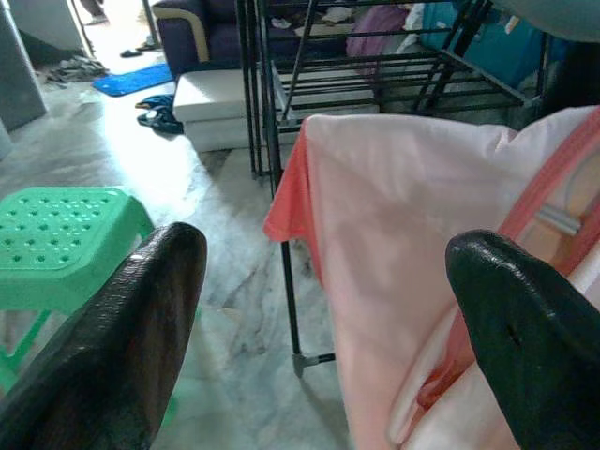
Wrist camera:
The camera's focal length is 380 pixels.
> Tell me the distance from the viewpoint to the spot at pixel column 341, row 162. Use centimeters.
26.7 cm.
> camera to the spot at pixel column 306, row 294 distance pls
Use centimeters.
108.5 cm.
> Looking from the camera, how much further away is the spot at pixel column 276, row 214 than the spot at pixel column 497, row 316, in centimeters?
26.6 cm.
> Does the spot at pixel column 265, row 391 or the spot at pixel column 485, row 358 sit farther from the camera?
The spot at pixel column 265, row 391.
> i need the depth for the spot at pixel column 300, row 209
Use centimeters.
32.3 cm.
> What is the distance between the spot at pixel column 265, row 391 and the spot at pixel column 300, row 209, measured point to point, in centimeters?
66.9 cm.
